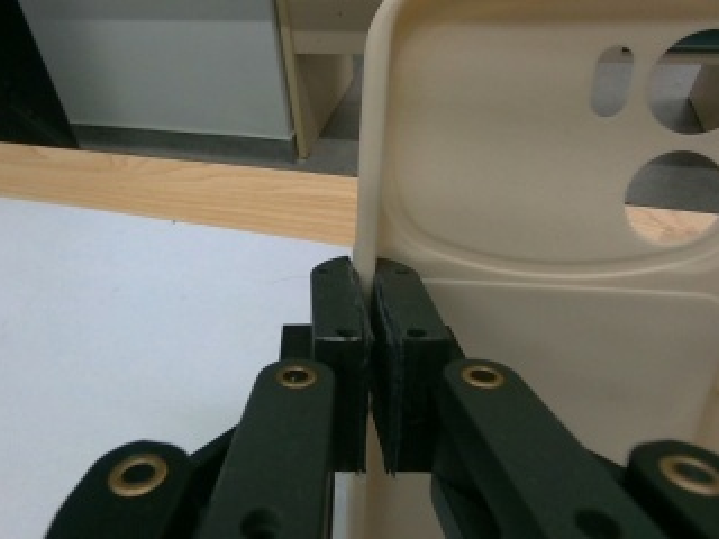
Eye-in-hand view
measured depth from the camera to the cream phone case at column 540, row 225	0.133 m
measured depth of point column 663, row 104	1.637 m
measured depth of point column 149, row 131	1.525 m
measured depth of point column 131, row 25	1.290 m
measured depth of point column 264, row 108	1.389 m
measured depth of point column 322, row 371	0.073 m
